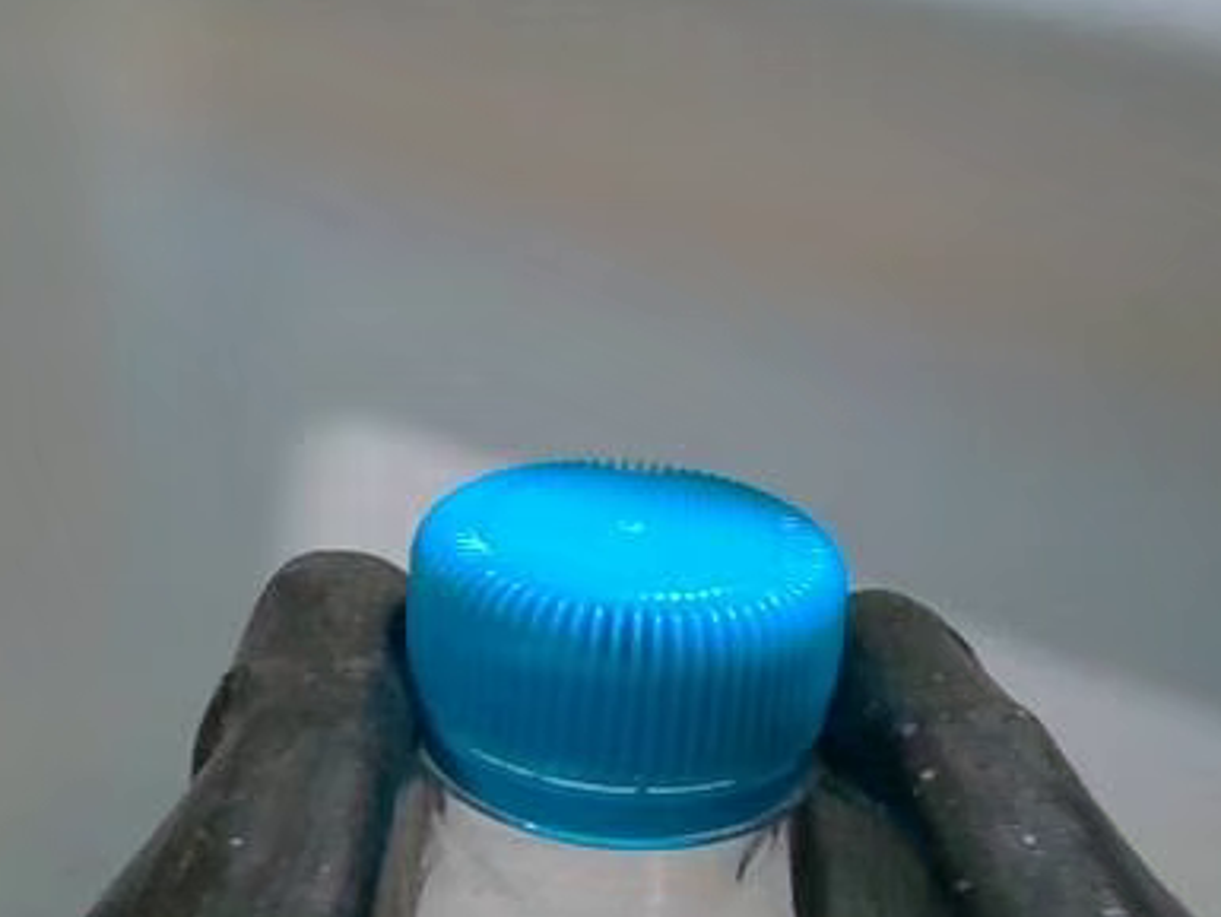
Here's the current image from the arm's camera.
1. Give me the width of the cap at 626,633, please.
27 millimeters
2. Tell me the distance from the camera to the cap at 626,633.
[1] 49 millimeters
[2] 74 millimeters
2
